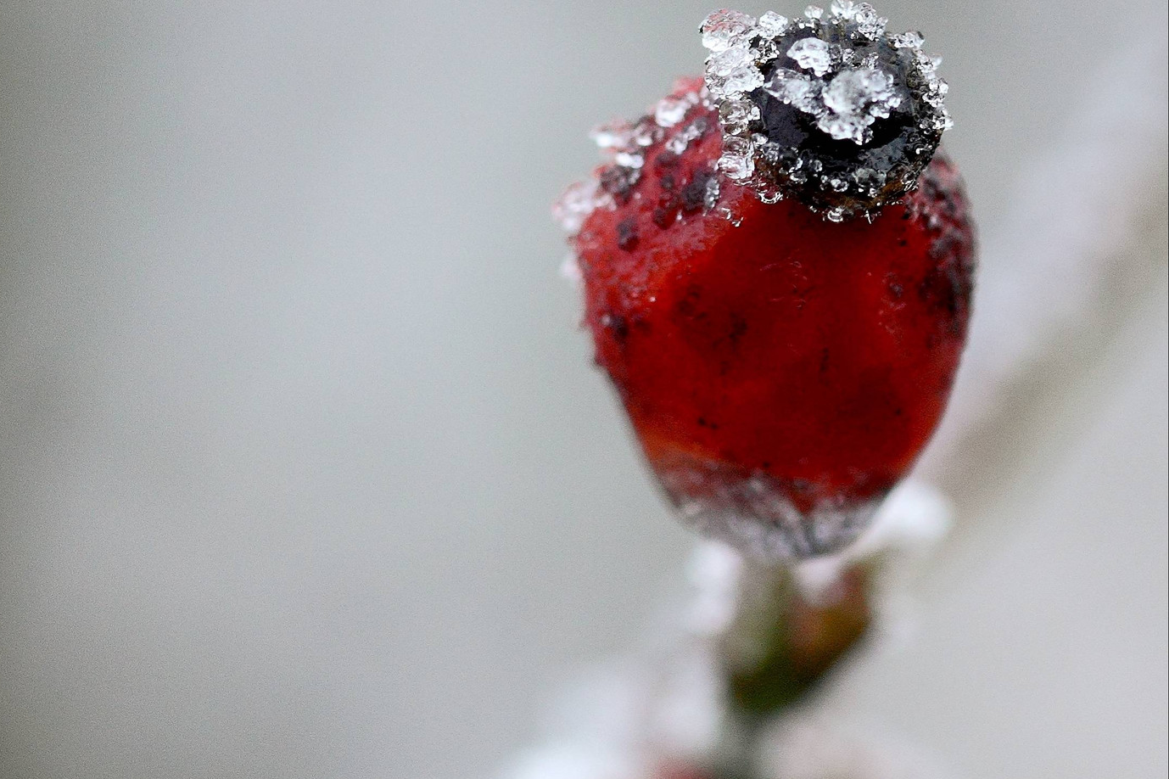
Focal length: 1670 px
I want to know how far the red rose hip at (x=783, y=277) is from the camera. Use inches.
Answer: approx. 1.9 in
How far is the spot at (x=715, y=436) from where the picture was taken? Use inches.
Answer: approx. 2.0 in
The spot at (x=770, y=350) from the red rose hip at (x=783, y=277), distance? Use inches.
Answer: approx. 0.1 in
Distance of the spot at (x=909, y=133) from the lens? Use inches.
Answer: approx. 1.8 in
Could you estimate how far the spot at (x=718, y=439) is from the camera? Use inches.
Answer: approx. 2.0 in
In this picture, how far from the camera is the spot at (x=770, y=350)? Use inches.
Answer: approx. 1.9 in
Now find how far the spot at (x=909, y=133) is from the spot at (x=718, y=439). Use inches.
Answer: approx. 0.4 in
